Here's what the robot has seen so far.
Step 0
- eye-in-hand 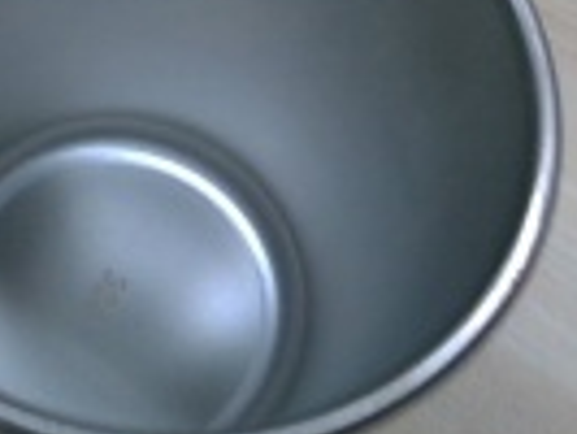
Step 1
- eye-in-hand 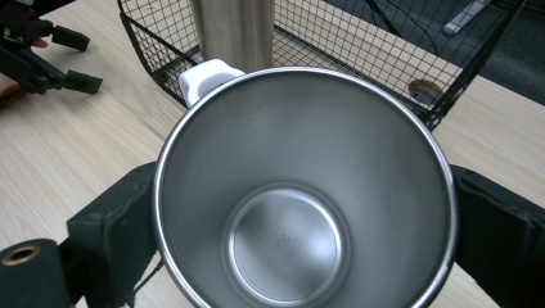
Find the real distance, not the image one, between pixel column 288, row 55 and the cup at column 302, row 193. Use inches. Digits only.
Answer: 13.5
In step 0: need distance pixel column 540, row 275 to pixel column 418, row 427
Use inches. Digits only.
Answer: 1.7
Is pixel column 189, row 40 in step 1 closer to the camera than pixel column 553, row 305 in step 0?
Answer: no
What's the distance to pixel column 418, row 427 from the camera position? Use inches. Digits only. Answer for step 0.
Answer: 7.9
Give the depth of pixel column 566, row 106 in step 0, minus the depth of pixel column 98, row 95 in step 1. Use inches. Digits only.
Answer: -5.2
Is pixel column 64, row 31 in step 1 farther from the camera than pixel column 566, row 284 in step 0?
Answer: yes
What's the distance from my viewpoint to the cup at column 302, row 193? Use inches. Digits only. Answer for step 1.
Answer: 4.7
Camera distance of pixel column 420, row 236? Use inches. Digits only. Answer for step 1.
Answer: 3.2
